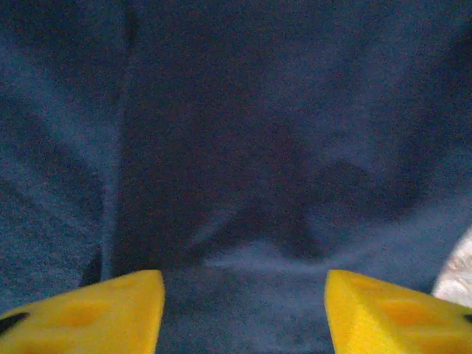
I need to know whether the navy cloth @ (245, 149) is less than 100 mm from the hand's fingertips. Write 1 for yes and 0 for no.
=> 1
